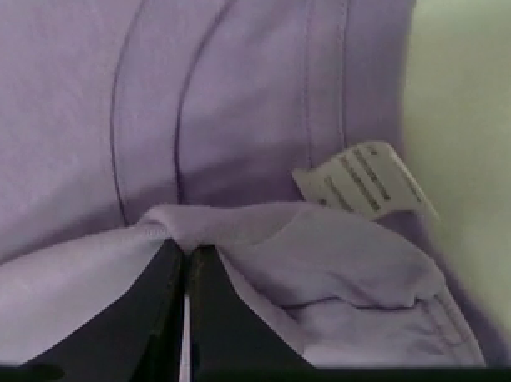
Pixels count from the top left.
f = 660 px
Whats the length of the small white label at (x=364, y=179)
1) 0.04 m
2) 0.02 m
1)
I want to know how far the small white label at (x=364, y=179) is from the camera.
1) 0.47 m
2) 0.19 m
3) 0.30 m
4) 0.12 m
2)
